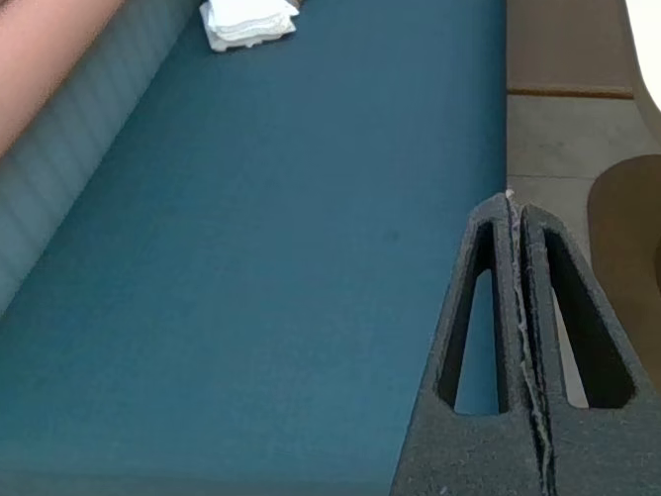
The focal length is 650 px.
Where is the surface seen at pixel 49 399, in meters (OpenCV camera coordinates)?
(-0.237, 0.131, 0.611)

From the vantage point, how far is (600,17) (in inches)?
55.18

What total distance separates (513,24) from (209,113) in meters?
0.904

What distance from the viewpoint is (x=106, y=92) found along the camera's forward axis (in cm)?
85.3

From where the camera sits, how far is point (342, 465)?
0.527 metres

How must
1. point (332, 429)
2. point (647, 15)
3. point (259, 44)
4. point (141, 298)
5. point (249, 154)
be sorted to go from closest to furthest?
point (647, 15) → point (332, 429) → point (141, 298) → point (249, 154) → point (259, 44)

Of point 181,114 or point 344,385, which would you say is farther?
point 181,114

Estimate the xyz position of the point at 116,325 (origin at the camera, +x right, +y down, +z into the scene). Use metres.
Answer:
(-0.197, 0.073, 0.655)

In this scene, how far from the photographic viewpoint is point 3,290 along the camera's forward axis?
2.234ft

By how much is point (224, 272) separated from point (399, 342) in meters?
0.198

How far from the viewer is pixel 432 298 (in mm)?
630

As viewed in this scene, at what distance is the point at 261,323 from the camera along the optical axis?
63.3 centimetres

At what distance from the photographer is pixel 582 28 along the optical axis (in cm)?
143.9

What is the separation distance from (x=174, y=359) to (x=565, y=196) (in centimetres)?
98.9

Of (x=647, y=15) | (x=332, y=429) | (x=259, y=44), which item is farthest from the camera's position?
(x=259, y=44)

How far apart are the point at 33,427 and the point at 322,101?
0.498 meters

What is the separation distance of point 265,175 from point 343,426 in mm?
338

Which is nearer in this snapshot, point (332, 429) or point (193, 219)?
point (332, 429)

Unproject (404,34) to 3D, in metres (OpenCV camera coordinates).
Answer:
(0.111, -0.319, 0.959)

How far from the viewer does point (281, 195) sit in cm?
75.2

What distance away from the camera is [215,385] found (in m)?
0.595

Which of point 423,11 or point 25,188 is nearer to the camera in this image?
point 25,188

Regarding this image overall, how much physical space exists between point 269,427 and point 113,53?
1.780 feet
